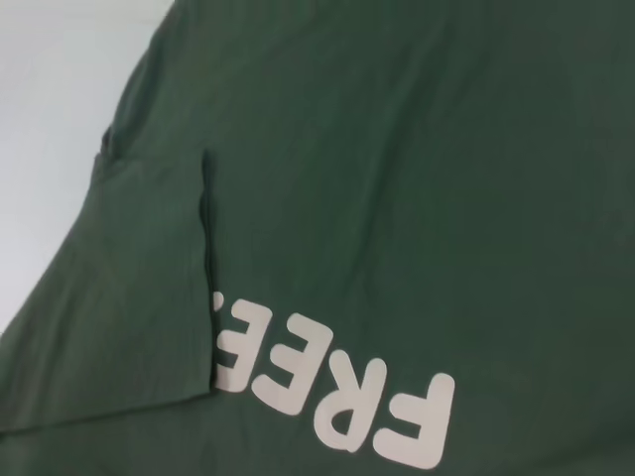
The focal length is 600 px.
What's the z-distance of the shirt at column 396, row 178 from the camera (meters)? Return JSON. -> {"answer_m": 0.365}
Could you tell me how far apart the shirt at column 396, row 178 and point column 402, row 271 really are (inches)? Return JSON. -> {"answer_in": 2.4}
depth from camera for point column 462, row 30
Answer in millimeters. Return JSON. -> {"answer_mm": 393}
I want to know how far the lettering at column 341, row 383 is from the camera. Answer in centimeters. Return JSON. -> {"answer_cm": 32.5}
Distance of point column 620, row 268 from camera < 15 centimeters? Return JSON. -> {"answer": false}
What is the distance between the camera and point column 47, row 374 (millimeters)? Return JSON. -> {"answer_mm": 407}
